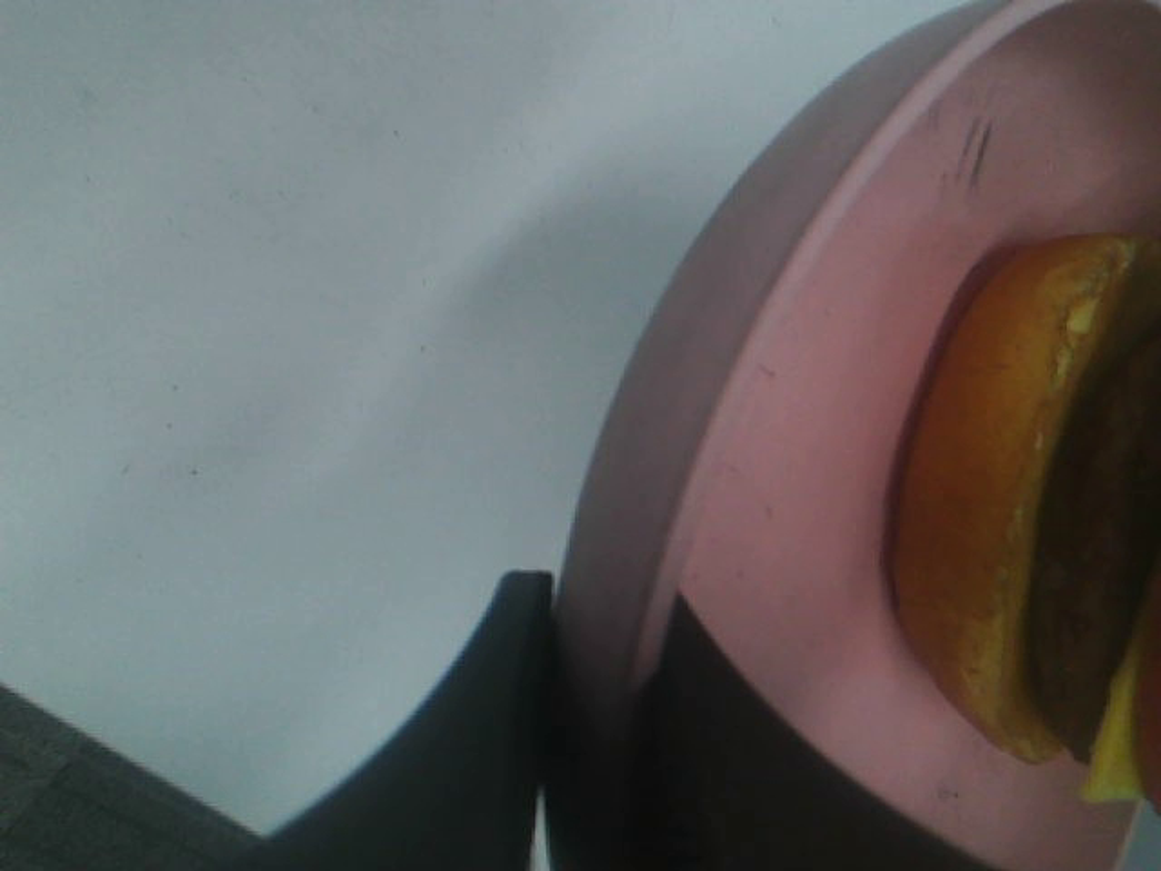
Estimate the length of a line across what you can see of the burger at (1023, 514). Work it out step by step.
Real span ≈ 8.5 cm
Edge pixels: (1023, 247), (1023, 759)
Apparent span = 759 − 247 = 512 px
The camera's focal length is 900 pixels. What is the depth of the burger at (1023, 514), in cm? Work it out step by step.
Depth = focal length × real span / apparent span = 900 × 8.5 / 512 = 14.9 cm
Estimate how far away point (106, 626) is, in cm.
24.4
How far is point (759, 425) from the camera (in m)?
0.131
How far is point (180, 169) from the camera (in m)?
0.235
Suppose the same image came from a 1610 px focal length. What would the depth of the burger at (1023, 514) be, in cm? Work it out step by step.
Depth = focal length × real span / apparent span = 1610 × 8.5 / 512 = 26.7 cm
